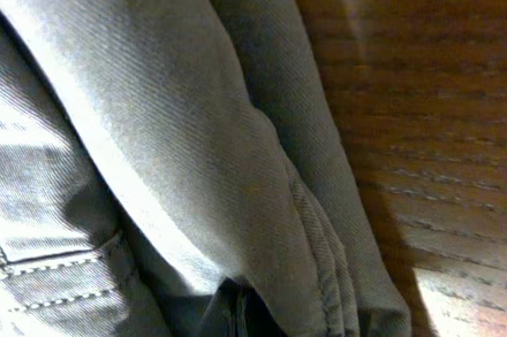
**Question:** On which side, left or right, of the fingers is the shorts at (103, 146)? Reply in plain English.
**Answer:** To grasp the shorts at (103, 146), the jaws have to slide left.

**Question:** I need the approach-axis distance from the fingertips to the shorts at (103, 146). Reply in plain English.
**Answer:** Moving straight along its axis, the tool tip reaches the level of the shorts at (103, 146) after 0.3 in.

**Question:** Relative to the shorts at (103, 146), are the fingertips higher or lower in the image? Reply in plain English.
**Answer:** In the image, the fingertips appear lower than the shorts at (103, 146).

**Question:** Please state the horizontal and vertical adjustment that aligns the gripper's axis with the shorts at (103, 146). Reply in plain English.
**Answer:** In the gripper's frame, pointing the fingers straight at the shorts at (103, 146) calls for a shift of 1.2 in to the left and 1.7 in up.

